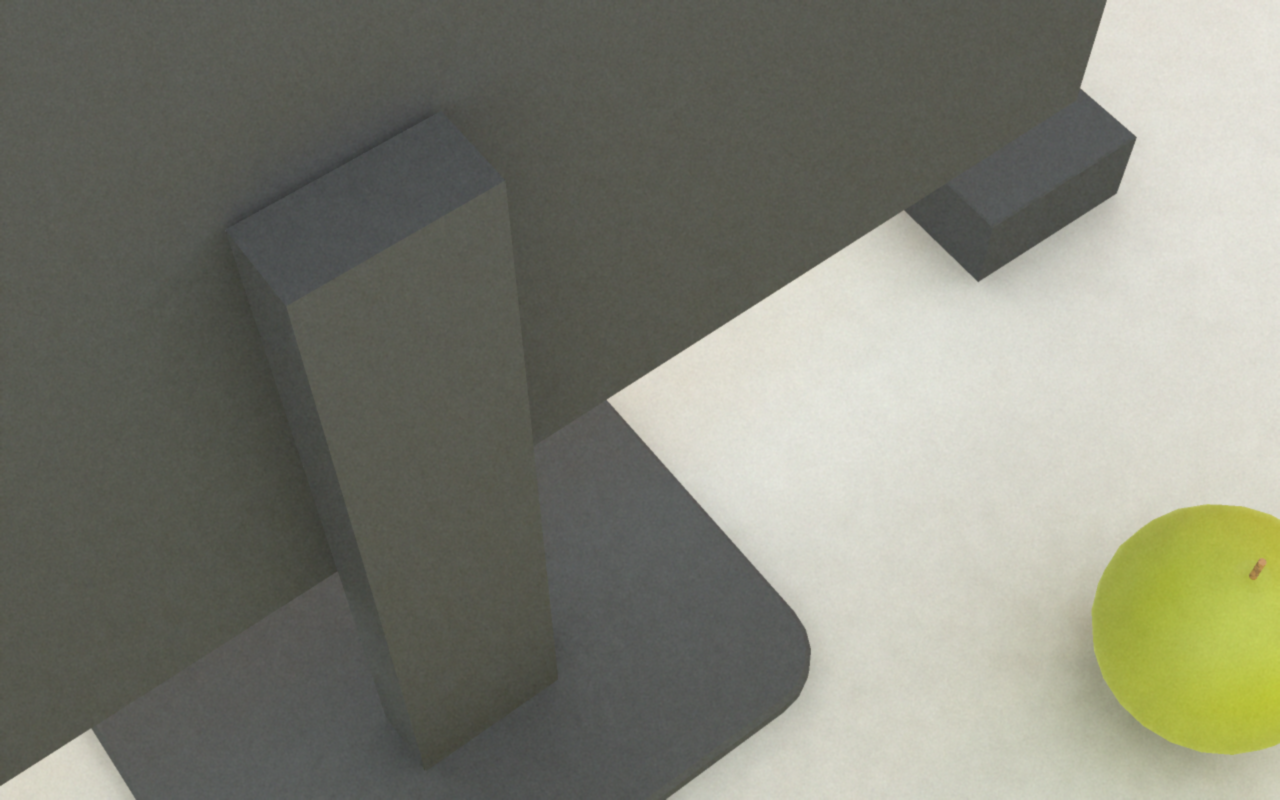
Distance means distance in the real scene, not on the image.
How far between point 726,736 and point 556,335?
0.175 m

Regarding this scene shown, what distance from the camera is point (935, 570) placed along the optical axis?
640mm

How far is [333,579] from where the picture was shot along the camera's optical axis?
2.058ft

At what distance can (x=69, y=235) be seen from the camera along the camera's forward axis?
34.6 centimetres

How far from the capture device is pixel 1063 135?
70.2cm

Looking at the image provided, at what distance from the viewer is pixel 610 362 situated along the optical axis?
52.6cm

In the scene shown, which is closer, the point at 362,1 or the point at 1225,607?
the point at 362,1

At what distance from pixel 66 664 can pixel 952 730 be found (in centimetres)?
30.3

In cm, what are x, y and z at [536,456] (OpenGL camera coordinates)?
(-3.9, -2.1, -65.4)

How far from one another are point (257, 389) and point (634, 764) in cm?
22.8

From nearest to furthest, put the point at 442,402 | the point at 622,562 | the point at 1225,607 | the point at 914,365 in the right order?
1. the point at 442,402
2. the point at 1225,607
3. the point at 622,562
4. the point at 914,365

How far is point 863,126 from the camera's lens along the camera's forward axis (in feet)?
1.713

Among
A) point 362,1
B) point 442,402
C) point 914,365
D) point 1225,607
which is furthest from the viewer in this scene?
point 914,365

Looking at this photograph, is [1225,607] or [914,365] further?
[914,365]

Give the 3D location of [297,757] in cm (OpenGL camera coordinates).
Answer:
(-11.6, -12.1, -59.2)

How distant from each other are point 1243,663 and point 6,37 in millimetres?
410

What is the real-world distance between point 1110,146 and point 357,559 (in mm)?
381

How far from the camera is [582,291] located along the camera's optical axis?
0.486 m

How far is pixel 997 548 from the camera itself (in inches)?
25.37

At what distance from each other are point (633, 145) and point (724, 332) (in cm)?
25.1

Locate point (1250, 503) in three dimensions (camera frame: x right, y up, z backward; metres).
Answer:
(0.228, -0.039, -0.654)

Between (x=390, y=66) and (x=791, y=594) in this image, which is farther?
(x=791, y=594)

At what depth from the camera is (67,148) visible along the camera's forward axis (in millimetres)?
329
